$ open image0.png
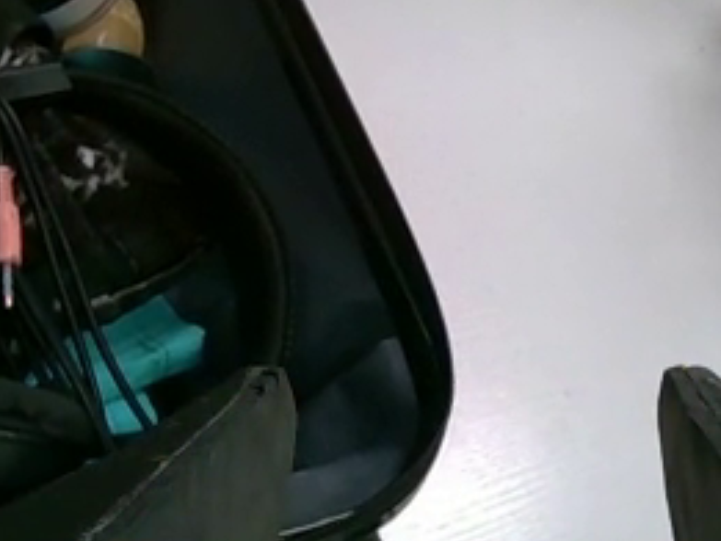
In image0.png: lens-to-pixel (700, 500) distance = 4.5 in
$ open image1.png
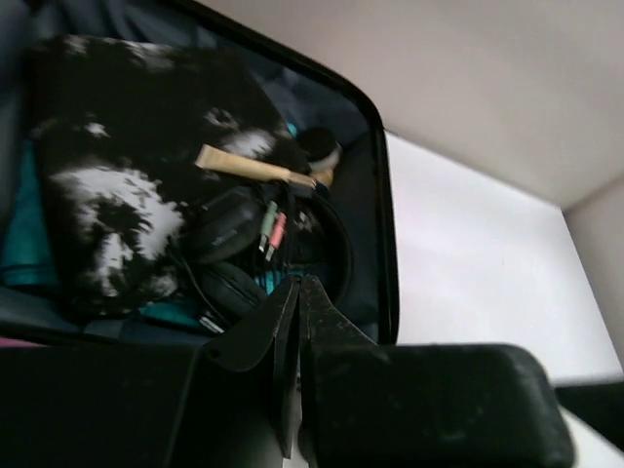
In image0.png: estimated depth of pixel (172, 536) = 4.1 in
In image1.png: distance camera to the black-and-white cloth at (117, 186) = 13.4 in
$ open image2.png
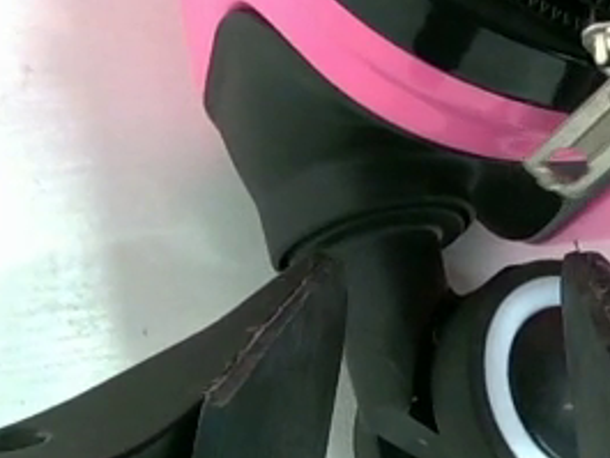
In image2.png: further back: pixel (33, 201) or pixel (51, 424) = Pixel (33, 201)
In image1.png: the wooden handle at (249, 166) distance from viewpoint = 16.3 in
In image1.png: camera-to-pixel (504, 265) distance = 28.0 in
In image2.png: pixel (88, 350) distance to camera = 7.5 in
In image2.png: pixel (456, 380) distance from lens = 6.2 in
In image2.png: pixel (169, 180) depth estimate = 8.2 in
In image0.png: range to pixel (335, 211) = 17.0 in
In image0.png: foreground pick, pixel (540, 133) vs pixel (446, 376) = Pixel (446, 376)
